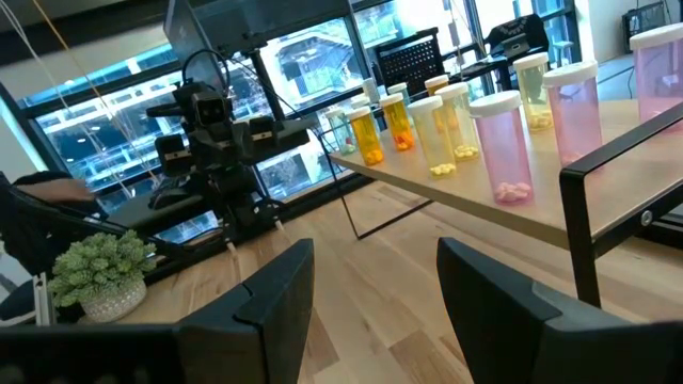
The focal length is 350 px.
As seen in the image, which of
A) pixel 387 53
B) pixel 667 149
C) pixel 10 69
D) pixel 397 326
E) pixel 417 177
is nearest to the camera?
pixel 667 149

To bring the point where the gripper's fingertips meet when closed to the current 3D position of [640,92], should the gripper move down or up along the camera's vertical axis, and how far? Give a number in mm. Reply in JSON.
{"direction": "up", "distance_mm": 85}

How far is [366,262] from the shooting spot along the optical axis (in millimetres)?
491

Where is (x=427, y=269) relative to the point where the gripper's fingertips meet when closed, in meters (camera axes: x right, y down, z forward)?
(0.088, 0.077, 0.320)

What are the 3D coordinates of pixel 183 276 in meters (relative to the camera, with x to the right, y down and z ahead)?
(-0.322, 0.164, 0.668)

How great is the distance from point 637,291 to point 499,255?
13.1 centimetres

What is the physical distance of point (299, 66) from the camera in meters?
3.449

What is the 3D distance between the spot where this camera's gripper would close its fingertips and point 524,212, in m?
0.122

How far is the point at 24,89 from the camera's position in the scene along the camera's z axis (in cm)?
304.9

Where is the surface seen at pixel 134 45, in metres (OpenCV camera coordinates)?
(-2.138, -1.475, 3.420)

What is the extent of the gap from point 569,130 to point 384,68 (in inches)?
92.38

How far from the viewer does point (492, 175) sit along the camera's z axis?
211 millimetres

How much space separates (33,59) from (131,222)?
10.755ft

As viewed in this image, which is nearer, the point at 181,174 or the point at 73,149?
the point at 181,174

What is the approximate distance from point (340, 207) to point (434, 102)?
0.485 m

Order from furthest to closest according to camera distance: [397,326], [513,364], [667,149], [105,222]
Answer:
[105,222] → [397,326] → [667,149] → [513,364]

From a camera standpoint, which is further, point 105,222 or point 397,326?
point 105,222

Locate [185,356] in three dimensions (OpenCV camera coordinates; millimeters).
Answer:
(-17, 17, 36)

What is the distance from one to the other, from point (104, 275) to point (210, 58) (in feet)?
2.280

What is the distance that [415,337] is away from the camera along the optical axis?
13.12 inches

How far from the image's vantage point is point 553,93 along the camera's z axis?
205mm

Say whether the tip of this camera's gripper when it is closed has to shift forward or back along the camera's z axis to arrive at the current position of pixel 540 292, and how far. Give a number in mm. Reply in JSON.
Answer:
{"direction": "back", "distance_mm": 40}

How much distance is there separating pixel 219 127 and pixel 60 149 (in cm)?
361.0

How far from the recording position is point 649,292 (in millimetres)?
296

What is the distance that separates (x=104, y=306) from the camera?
1.841 ft

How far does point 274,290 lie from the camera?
0.070 metres
